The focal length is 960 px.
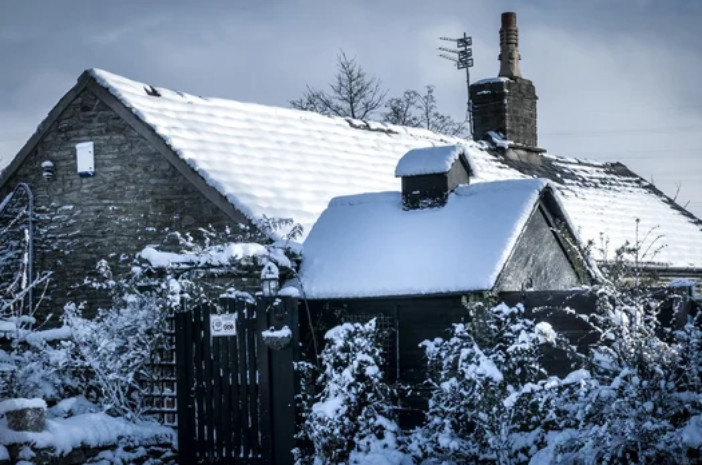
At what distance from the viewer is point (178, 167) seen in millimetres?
15275

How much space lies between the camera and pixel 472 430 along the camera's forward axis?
33.2 feet

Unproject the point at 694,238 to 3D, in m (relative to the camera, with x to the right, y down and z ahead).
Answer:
(8.84, 0.16, 24.64)

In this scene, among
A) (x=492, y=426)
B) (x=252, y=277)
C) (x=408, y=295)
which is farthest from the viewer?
(x=252, y=277)

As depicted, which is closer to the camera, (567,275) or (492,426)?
(492,426)

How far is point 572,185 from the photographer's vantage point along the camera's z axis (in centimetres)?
2445

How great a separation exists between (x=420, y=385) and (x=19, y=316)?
6.12 m

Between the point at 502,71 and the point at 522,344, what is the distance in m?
16.0

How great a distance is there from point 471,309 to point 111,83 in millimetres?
8589

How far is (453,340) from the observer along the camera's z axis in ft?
33.8

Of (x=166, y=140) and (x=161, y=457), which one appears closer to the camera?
(x=161, y=457)

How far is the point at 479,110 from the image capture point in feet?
82.0

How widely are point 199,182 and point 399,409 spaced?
5.44m

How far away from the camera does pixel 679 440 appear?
25.9 ft

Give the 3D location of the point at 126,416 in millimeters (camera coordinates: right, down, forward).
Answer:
(-2794, 2287, 11867)

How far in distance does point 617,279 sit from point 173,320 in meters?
5.91

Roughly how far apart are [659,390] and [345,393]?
3526 millimetres

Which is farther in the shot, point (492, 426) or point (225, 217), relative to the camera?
point (225, 217)

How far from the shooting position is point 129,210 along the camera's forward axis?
628 inches

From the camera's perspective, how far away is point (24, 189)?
17332mm

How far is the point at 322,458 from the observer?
10.3 metres

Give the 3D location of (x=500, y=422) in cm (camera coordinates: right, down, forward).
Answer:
(150, 190, 954)

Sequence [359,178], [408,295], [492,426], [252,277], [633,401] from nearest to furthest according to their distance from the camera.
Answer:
1. [633,401]
2. [492,426]
3. [408,295]
4. [252,277]
5. [359,178]
